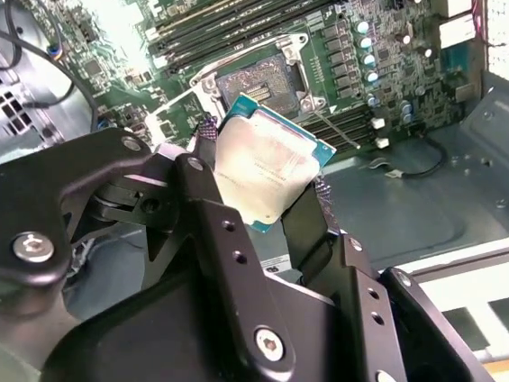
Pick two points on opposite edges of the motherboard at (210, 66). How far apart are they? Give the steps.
Physical span ≈ 32.5 cm
Edge pixels: (68, 66), (468, 66)
Span in the image = 468 - 68 = 400 px
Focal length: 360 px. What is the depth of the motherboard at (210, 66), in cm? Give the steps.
Depth = focal length × physical span / span in the image = 360 × 32.5 / 400 = 29.2 cm
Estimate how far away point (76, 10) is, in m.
0.275
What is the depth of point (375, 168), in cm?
32.0
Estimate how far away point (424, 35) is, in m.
0.276
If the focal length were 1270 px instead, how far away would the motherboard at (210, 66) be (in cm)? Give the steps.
Depth = focal length × physical span / span in the image = 1270 × 32.5 / 400 = 103.2 cm
